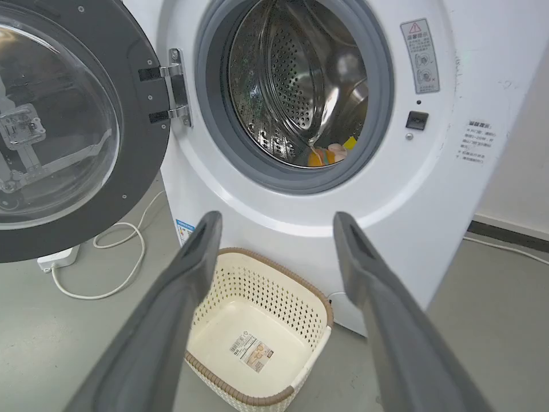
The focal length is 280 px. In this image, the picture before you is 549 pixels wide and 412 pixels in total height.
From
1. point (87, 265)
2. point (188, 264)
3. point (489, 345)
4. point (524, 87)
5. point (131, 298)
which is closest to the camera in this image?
point (188, 264)

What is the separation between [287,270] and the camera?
0.593 m

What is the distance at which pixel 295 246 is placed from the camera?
561mm

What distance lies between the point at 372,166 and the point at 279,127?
1.579ft

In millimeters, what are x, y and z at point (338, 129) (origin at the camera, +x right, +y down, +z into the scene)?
(181, -220, 803)

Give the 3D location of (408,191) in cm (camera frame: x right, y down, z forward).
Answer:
(19.0, -2.0, 39.9)

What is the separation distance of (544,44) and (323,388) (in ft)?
1.994

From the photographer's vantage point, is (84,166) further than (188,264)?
Yes

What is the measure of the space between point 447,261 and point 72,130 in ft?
1.929

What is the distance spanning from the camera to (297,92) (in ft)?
2.665

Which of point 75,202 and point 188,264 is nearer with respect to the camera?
point 188,264

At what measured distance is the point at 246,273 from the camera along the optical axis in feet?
2.142

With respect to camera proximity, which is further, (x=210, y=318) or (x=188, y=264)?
(x=210, y=318)

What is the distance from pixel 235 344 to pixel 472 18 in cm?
65.8

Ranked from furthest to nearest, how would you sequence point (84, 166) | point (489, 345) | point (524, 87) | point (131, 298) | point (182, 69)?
point (131, 298), point (489, 345), point (182, 69), point (84, 166), point (524, 87)

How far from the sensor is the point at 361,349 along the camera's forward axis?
607mm

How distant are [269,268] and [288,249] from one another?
0.068 m

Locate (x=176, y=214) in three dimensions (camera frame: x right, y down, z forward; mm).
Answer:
(-254, 23, 724)

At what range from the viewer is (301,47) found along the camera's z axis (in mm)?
739

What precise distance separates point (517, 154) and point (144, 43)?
927mm

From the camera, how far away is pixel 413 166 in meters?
0.388

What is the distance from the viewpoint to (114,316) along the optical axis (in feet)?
2.189

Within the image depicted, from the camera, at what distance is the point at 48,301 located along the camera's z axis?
70.2 cm
